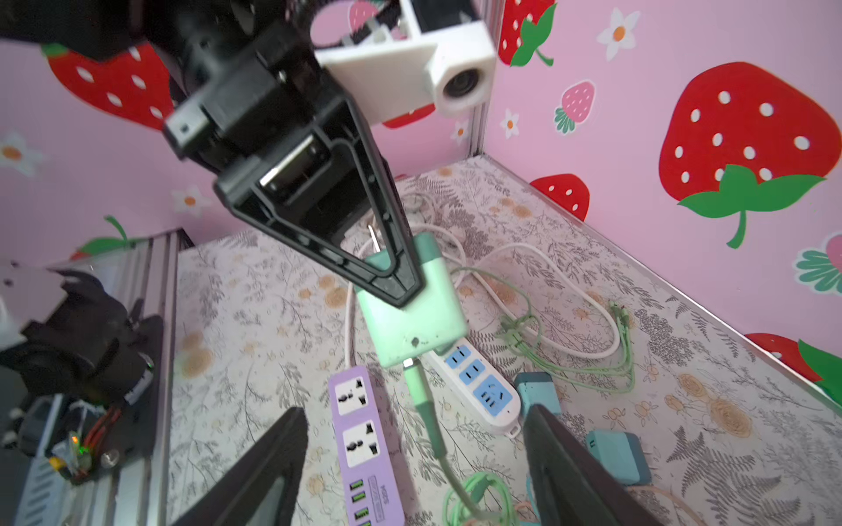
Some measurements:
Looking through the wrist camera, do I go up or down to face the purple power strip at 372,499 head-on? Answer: Down.
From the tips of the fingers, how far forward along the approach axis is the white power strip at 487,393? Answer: ~18.2 cm.
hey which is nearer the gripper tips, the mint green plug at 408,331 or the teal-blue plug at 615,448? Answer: The mint green plug.
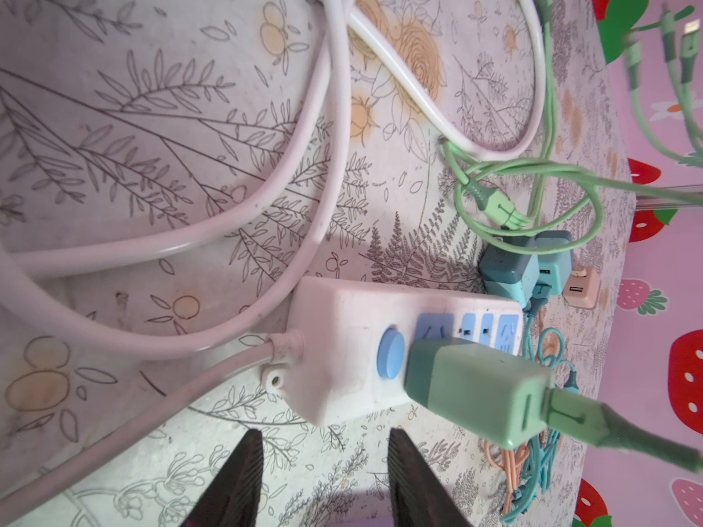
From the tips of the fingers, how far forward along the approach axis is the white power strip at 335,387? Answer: ~1.5 cm.
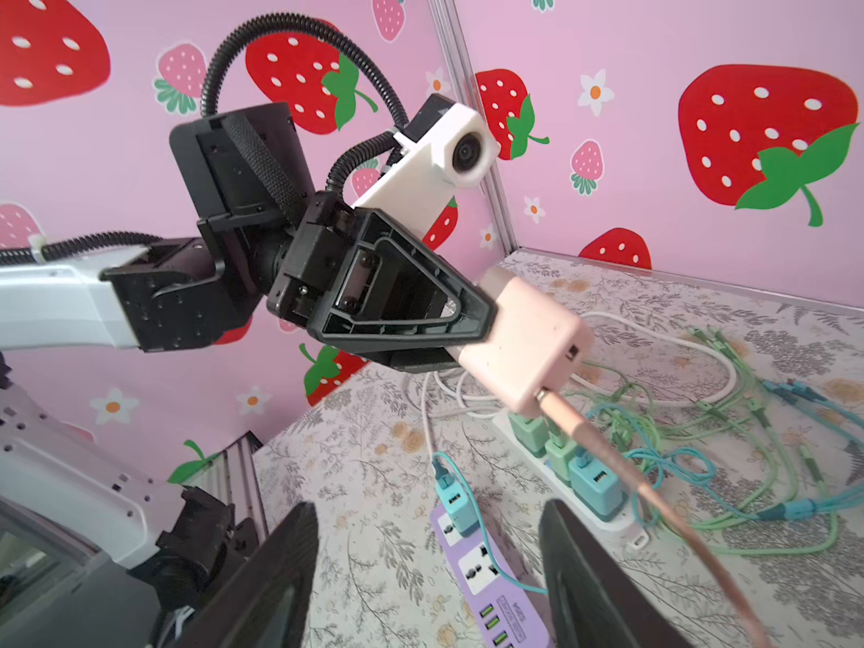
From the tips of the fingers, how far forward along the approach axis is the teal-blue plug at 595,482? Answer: ~16.9 cm.
